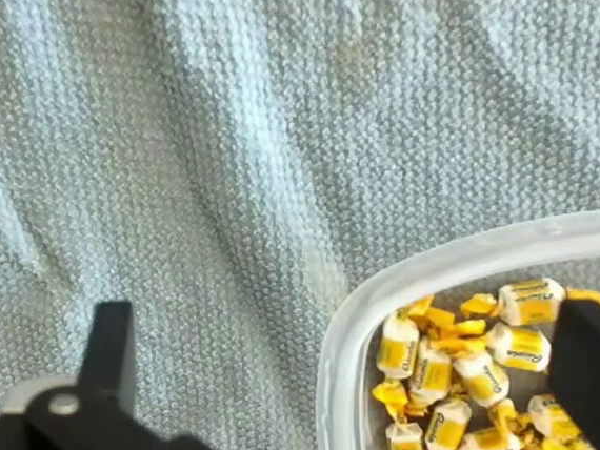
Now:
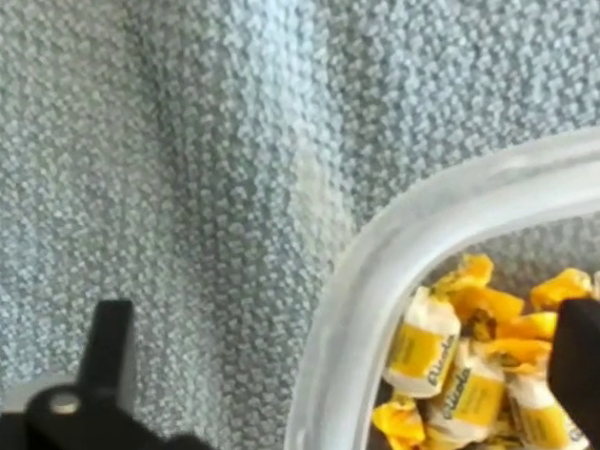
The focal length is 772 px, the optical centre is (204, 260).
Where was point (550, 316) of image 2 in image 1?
[473, 322]
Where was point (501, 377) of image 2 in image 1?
[448, 361]
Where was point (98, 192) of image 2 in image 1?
[189, 282]
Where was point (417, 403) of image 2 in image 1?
[400, 381]
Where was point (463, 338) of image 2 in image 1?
[422, 340]
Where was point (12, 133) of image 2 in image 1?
[133, 256]
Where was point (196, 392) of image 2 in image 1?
[266, 389]
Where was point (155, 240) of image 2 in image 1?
[227, 305]
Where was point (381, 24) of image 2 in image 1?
[342, 166]
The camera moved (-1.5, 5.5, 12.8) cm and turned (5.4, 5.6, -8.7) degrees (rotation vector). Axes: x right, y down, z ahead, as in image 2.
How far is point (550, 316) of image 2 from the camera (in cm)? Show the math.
In image 1: (473, 322)
Lens distortion: small
Without the rotation = (473, 322) rotated by (-5.4, -5.6, 8.7) degrees = (377, 427)
Shift in x = 377 - 550 = -173 px
Pixels from centre = 377 - 204 = 173 px
Depth = (focal length × move right - pixels from centre × move ahead) / shift = (772 × (-1.5) - 173 × 12.8) / (-173) = (-1158 - 2214.4) / (-173) = -3372.4 / (-173) = 19.5 cm
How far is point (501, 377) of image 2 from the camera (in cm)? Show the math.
In image 1: (448, 361)
Lens distortion: small
Without the rotation = (448, 361) rotated by (-5.4, -5.6, 8.7) degrees = (348, 463)
Shift in x = 348 - 501 = -153 px
Pixels from centre = 348 - 204 = 144 px
Depth = (focal length × move right - pixels from centre × move ahead) / shift = (772 × (-1.5) - 144 × 12.8) / (-153) = (-1158 - 1843.2) / (-153) = -3001.2 / (-153) = 19.6 cm
